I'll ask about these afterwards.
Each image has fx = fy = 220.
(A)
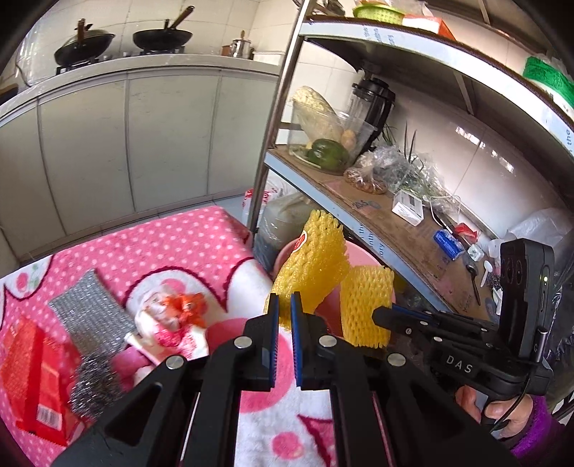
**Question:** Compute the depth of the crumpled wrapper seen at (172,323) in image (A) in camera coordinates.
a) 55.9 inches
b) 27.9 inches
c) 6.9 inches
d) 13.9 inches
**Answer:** c

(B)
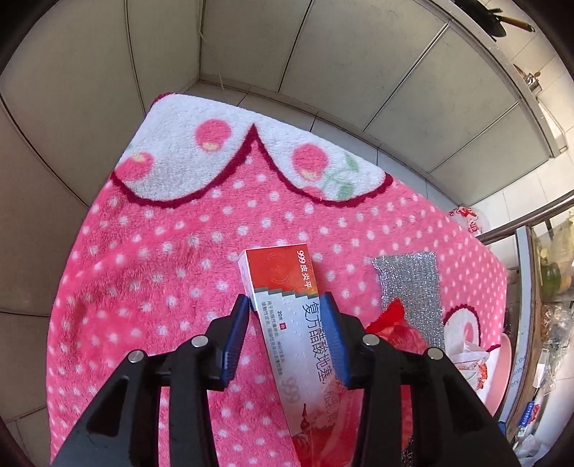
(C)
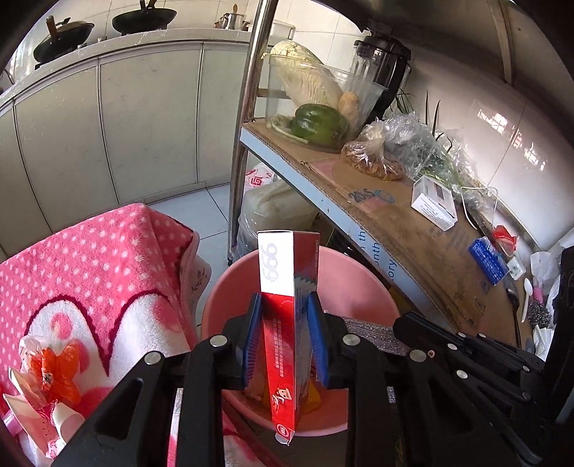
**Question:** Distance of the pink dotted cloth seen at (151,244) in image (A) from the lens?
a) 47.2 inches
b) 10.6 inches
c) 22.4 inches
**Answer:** b

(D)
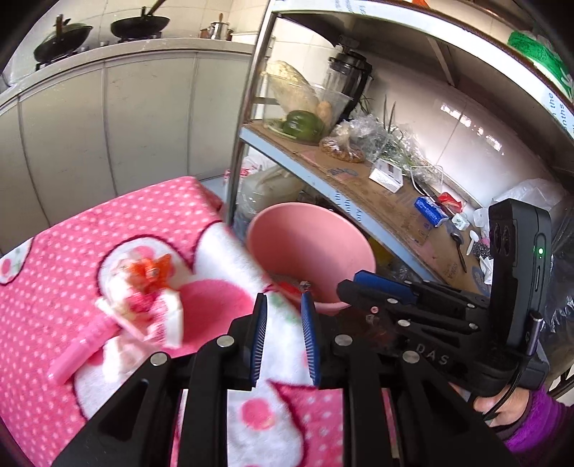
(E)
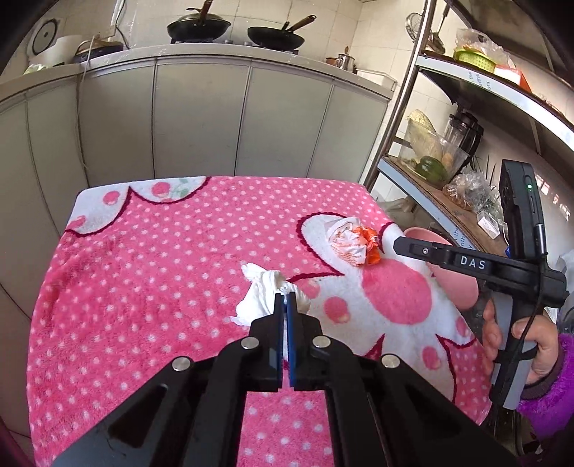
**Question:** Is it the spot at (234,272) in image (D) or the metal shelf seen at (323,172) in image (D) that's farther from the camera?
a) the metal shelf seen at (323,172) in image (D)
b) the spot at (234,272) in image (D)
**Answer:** a

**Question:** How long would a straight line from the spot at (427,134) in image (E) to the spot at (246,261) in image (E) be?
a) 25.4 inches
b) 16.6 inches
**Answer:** a

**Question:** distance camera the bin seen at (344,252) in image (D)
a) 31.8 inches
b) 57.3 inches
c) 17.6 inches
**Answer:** c

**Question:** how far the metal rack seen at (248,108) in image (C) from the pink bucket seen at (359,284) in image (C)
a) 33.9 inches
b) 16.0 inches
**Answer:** b

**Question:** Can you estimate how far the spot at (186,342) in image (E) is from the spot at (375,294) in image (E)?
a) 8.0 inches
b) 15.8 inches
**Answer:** a

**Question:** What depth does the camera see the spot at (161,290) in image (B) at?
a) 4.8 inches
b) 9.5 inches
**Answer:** a

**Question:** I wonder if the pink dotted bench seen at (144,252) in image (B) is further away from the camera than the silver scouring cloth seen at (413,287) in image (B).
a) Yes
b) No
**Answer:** b

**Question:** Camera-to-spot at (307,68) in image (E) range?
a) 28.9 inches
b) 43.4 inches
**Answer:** a

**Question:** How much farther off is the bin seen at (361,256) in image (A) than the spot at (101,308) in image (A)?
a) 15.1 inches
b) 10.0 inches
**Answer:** b

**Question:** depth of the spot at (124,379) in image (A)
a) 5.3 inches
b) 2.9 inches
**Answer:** a

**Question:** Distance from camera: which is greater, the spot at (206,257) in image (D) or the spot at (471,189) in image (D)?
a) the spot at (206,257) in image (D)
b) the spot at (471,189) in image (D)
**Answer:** b

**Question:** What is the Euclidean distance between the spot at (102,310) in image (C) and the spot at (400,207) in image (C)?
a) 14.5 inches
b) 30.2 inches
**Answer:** a

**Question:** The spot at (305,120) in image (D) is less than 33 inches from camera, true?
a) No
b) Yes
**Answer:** b

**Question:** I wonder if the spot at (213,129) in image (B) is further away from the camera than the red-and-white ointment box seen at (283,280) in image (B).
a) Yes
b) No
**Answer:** a

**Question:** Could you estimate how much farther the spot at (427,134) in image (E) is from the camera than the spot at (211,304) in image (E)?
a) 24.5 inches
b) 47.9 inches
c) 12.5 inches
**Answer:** c

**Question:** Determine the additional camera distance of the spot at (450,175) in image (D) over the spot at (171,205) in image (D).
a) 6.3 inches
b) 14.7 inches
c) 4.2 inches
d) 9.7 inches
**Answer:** d

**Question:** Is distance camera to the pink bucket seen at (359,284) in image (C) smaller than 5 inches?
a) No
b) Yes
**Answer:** a

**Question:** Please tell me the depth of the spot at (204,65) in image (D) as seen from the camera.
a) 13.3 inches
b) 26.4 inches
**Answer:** b

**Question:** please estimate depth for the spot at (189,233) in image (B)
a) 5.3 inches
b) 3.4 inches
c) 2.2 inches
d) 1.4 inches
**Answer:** a

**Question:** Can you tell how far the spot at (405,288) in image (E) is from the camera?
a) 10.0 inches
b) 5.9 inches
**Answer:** a

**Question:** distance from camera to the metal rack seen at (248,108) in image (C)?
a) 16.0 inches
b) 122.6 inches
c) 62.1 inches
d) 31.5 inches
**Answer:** a

